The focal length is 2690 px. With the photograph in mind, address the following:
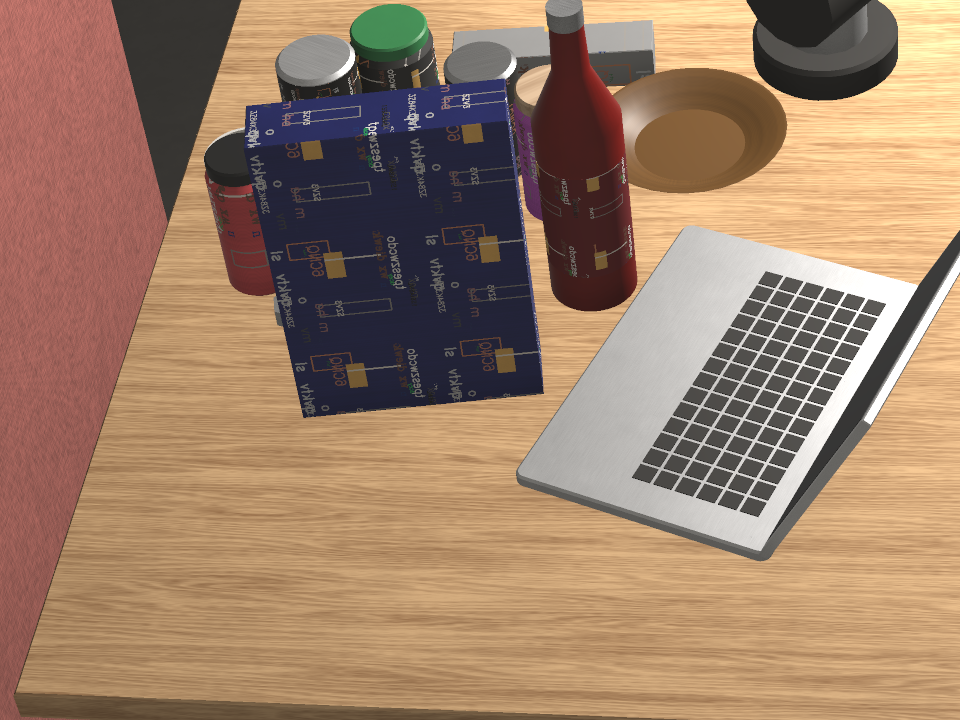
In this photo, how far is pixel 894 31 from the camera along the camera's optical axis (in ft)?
8.23

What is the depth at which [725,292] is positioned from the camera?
2313 millimetres

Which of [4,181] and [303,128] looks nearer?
[303,128]

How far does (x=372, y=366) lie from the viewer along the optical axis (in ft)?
7.34

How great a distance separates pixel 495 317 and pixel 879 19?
561mm

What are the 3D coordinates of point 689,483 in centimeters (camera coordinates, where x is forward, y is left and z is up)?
(215.7, -16.8, -9.9)

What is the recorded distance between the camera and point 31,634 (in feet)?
9.04

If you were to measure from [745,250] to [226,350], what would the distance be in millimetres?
461

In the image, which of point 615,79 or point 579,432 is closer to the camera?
point 579,432

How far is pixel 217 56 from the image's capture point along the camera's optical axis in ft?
13.73

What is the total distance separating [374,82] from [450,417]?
38.5 centimetres

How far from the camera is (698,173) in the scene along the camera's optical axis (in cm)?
244.1

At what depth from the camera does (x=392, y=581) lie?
213.5 centimetres

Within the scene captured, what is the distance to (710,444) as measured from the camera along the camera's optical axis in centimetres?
218.5

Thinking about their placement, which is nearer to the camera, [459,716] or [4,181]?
[459,716]

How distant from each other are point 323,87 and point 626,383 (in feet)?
1.37

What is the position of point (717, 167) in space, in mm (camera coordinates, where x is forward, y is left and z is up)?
(2444, -216, 175)
